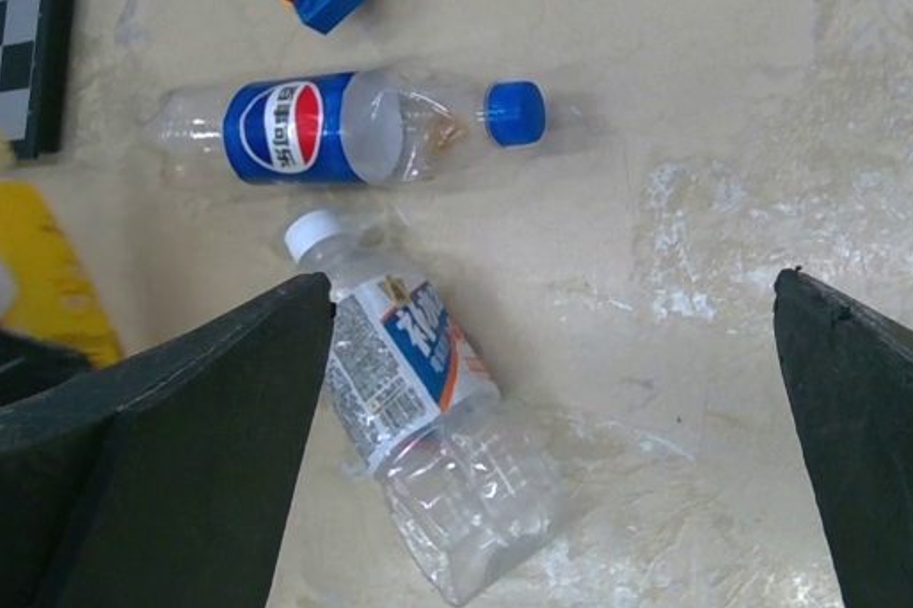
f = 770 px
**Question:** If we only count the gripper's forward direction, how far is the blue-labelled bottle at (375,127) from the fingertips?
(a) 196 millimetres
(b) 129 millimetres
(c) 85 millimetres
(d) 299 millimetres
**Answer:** (a) 196 millimetres

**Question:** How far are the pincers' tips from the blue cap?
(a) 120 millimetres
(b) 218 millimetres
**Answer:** (b) 218 millimetres

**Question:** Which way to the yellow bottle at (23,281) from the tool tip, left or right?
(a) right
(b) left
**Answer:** (b) left

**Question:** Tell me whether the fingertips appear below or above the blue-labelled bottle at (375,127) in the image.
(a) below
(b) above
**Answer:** (a) below

